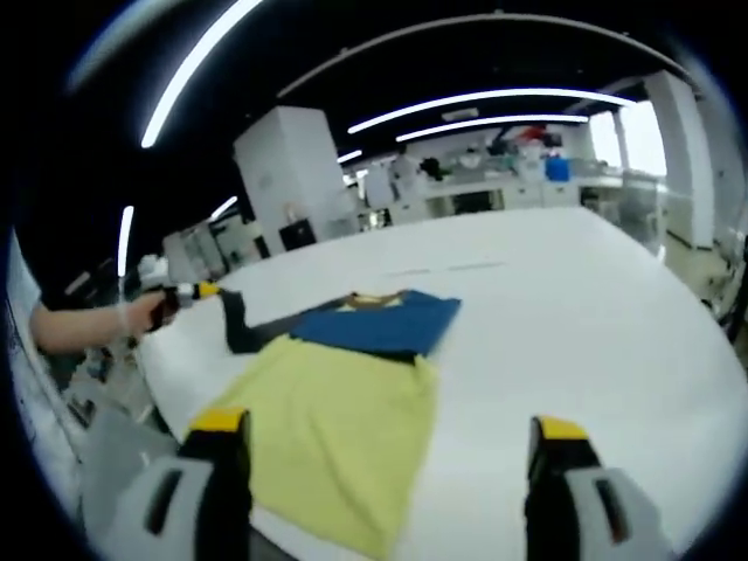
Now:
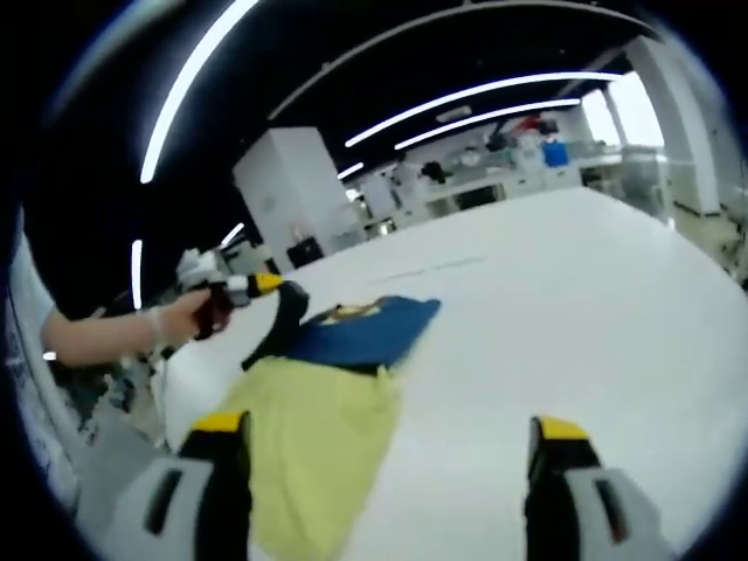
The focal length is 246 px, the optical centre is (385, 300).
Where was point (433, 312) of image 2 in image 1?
[454, 310]
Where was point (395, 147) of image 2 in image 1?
[397, 139]
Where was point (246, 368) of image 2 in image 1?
[256, 350]
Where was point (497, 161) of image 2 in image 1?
[497, 166]
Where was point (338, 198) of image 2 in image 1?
[336, 183]
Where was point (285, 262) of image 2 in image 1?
[276, 242]
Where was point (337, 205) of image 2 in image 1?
[335, 190]
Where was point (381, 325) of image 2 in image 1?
[405, 317]
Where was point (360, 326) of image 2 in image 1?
[383, 316]
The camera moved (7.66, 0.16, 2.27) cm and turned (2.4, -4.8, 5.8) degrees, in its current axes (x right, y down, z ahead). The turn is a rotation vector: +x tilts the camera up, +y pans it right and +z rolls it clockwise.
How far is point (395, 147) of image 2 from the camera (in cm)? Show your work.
In image 1: (397, 139)
Lens distortion: too large to triangulate
Depth by eye: about 558.2 cm
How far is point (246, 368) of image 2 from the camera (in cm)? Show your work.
In image 1: (256, 350)
Lens distortion: too large to triangulate
Depth by eye: about 44.4 cm
